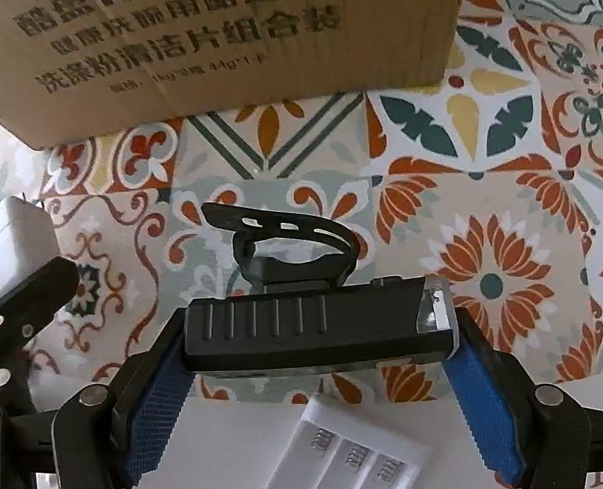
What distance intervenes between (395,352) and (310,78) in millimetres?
122

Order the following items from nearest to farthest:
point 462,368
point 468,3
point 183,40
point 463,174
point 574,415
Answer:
point 574,415 < point 462,368 < point 183,40 < point 463,174 < point 468,3

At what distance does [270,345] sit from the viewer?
100 mm

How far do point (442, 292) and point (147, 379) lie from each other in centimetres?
7.5

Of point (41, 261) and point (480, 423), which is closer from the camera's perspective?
point (480, 423)

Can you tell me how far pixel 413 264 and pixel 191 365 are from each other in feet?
0.302

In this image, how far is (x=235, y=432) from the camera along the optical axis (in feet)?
0.477

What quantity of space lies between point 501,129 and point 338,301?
0.121 m

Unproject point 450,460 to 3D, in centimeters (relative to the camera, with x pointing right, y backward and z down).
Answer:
(5.4, -13.0, 8.3)

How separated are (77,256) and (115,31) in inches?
4.28

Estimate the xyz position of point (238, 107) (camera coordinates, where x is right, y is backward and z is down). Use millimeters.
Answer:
(-31, -184, -65)

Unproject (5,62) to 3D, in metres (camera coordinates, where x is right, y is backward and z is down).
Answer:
(-0.128, -0.125, -0.074)

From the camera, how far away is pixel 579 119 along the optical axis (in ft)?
0.516

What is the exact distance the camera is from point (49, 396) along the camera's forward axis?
6.33 inches

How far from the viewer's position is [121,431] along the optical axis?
7.0 cm

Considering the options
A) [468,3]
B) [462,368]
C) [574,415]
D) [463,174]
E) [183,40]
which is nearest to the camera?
[574,415]

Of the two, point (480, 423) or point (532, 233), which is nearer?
point (480, 423)

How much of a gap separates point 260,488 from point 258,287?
8.6 centimetres

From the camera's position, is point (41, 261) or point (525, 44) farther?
point (525, 44)

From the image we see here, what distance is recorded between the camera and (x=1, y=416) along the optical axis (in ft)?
0.225

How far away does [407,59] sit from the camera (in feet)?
0.502

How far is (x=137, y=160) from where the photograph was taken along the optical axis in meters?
0.189

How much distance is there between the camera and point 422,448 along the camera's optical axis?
120mm
